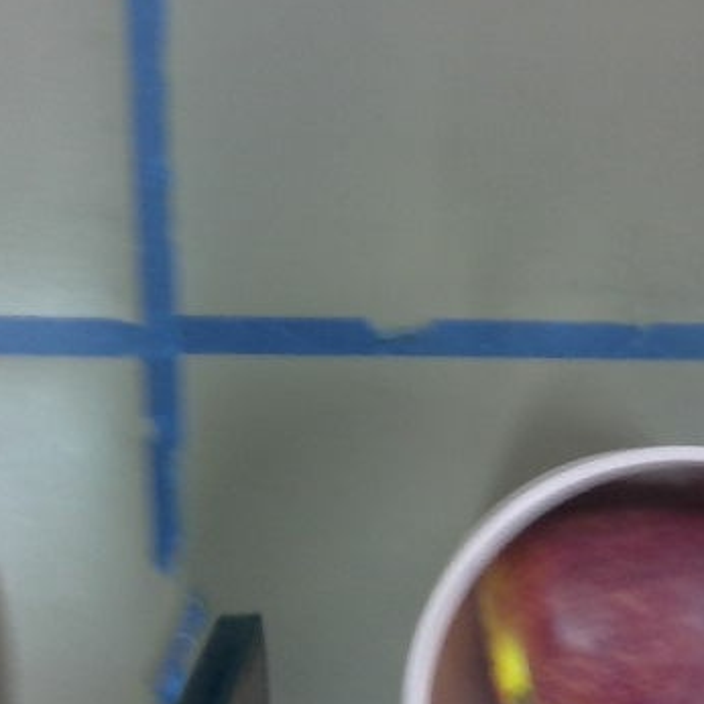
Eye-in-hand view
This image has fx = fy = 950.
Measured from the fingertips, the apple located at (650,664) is 0.058 m away.
